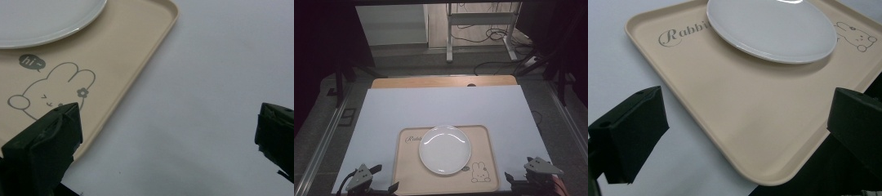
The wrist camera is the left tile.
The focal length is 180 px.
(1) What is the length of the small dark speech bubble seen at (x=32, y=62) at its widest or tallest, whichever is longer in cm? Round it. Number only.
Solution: 3
